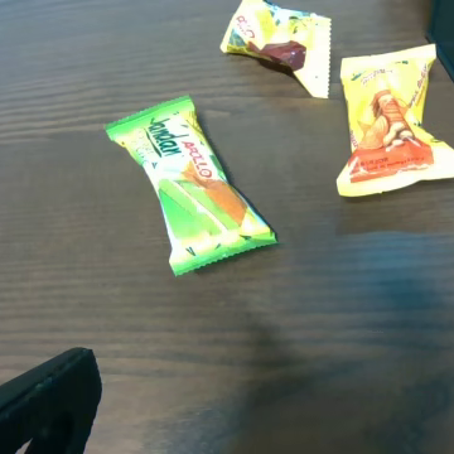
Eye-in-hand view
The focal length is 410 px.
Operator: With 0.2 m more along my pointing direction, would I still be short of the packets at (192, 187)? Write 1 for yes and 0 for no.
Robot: 0
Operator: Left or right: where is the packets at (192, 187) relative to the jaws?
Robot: left
